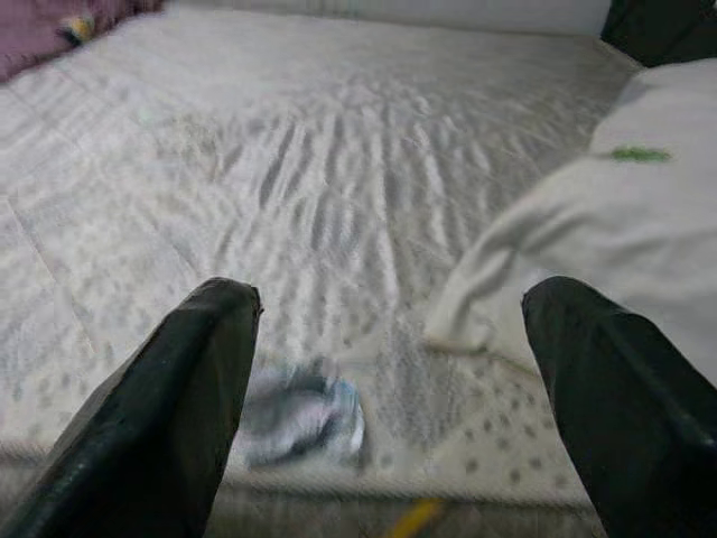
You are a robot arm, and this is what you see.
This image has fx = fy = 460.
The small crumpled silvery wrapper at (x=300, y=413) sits 292 mm from the camera.
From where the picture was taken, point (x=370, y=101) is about 783 mm away.
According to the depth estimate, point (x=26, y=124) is 635 mm from the camera.
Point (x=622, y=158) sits 350 mm from the camera.
